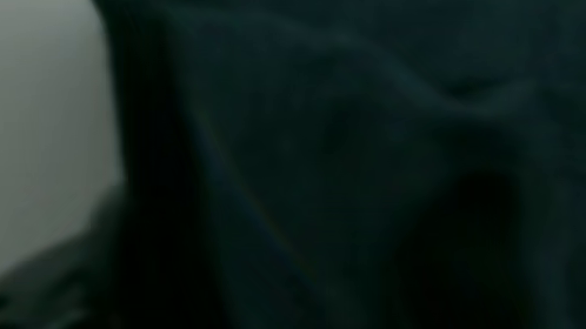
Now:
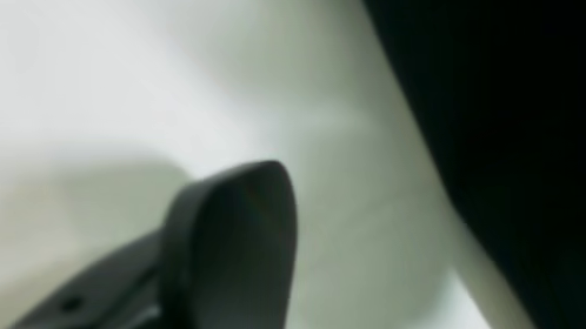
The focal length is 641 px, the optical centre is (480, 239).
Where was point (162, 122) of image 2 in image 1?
out of view
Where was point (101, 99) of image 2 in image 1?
out of view
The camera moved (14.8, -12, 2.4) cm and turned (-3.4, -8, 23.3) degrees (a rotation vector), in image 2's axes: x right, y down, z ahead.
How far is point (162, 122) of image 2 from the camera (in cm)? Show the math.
In image 1: out of view, so can't triangulate
Depth by eye ≈ 15.3 cm
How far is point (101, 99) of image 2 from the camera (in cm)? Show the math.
In image 1: out of view, so can't triangulate
Depth by eye ≈ 15.1 cm
